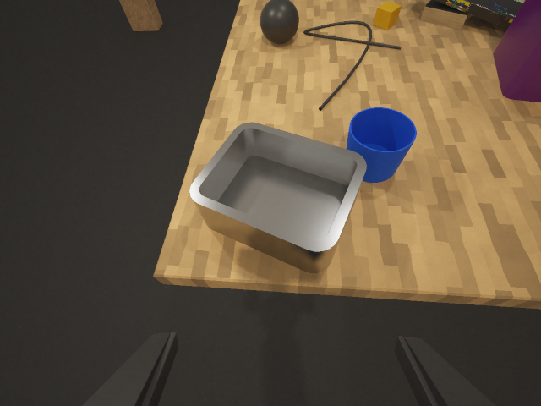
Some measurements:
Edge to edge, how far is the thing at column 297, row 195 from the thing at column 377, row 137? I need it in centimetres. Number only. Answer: 1.1
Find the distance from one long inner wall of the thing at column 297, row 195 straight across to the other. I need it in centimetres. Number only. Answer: 9.9
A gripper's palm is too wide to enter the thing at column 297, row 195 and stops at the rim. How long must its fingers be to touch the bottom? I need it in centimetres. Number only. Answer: 4.4
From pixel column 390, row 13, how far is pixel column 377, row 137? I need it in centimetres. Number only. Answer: 29.1
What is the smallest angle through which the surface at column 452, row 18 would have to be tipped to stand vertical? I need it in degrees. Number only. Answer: 0
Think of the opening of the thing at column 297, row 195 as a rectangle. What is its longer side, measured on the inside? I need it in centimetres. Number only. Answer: 12.9
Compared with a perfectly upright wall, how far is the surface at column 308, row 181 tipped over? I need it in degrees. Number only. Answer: 90
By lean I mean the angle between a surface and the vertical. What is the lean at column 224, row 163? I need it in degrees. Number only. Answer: 0
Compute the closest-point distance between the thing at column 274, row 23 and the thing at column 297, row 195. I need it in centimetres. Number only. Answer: 24.1
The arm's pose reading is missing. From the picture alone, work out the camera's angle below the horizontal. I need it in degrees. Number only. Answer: 57
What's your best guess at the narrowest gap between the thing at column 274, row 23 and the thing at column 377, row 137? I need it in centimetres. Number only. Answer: 24.5
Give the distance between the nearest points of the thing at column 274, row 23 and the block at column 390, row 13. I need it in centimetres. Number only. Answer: 14.1
